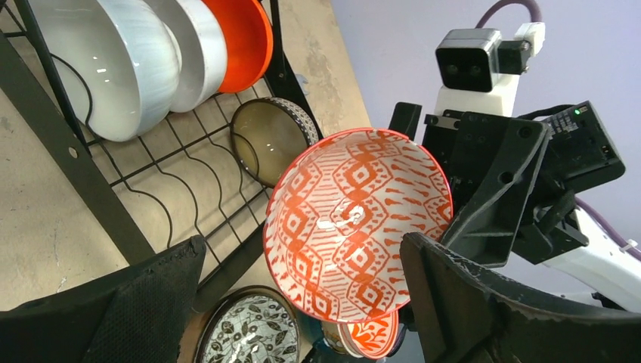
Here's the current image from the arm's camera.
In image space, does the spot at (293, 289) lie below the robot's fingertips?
Yes
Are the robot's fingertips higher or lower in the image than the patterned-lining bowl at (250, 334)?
Higher
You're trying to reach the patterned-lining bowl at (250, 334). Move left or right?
left
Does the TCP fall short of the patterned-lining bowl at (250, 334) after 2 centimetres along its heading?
Yes
